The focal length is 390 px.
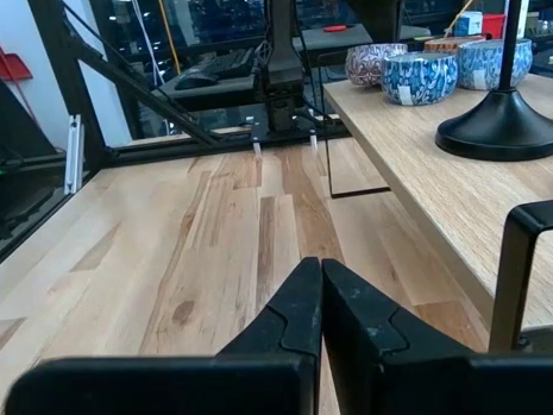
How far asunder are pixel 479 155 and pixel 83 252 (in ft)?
1.461

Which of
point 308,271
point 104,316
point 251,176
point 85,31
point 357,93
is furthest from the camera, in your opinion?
point 85,31

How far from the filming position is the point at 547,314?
10.3 cm

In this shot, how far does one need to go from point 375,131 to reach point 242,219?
26.1cm

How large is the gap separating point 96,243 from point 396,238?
0.364 meters

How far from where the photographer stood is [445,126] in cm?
22.7

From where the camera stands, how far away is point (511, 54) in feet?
0.664

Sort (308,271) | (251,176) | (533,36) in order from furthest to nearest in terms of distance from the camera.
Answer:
1. (533,36)
2. (251,176)
3. (308,271)

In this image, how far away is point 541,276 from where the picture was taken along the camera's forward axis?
11.6cm

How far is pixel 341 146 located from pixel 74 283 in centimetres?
47.2

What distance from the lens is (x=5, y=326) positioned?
36.5 cm

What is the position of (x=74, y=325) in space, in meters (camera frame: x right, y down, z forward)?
(-0.183, 0.107, 0.354)

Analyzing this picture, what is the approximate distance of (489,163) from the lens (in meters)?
0.194

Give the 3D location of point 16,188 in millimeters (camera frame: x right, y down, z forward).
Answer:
(-513, -37, 772)

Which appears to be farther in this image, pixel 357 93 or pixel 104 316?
pixel 357 93

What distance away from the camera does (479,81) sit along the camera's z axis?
0.327 metres

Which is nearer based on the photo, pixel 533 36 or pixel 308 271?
pixel 308 271

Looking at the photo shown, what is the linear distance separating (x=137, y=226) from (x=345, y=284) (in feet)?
1.560

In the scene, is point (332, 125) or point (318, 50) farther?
point (318, 50)

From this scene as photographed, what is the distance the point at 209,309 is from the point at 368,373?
30.0 centimetres

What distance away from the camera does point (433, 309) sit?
1.013 feet

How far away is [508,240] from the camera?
0.092m

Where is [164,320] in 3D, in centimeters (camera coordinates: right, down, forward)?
(-9.8, 9.9, 34.2)
